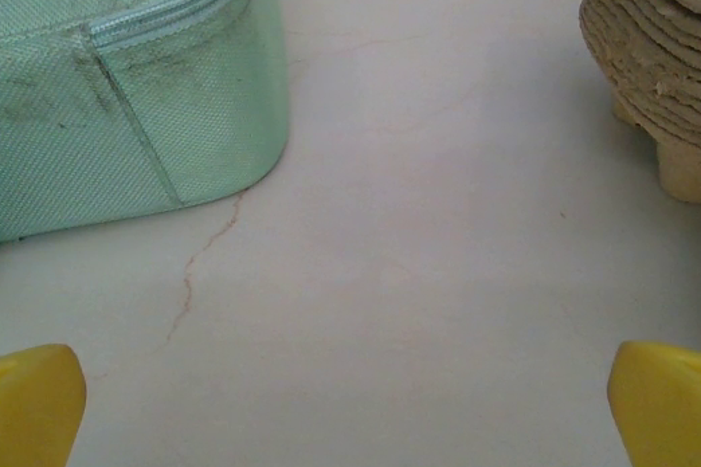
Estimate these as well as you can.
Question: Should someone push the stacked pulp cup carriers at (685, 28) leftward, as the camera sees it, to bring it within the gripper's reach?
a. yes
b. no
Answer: a. yes

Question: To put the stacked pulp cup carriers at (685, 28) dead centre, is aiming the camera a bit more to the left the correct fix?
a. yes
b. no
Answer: b. no

